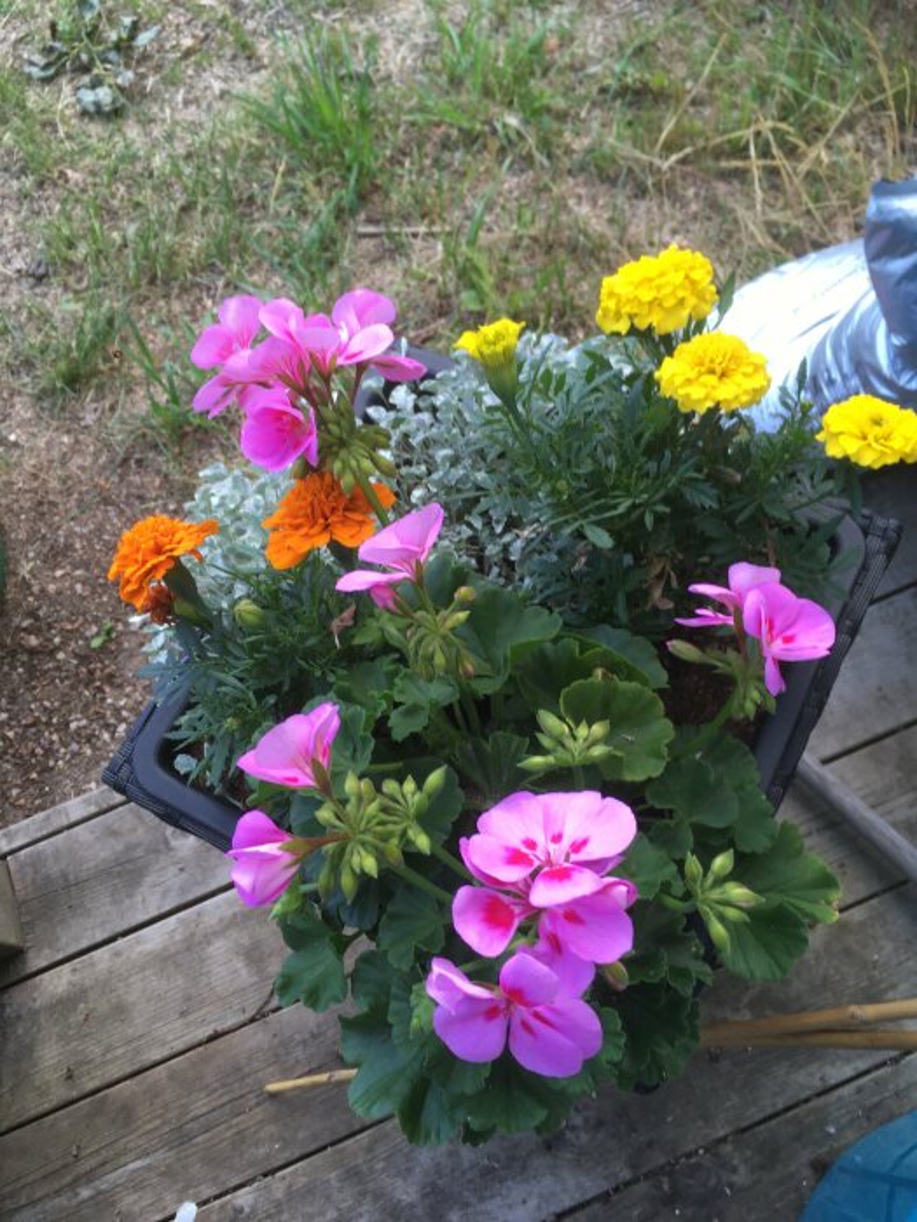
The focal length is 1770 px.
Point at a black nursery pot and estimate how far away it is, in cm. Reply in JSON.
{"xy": [772, 739], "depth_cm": 85.2}
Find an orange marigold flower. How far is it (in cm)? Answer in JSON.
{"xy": [320, 519], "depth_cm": 76.8}
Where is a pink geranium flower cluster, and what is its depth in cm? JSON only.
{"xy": [563, 915], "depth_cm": 65.3}
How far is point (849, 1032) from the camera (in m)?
0.923
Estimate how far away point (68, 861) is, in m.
1.081
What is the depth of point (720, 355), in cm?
75.2
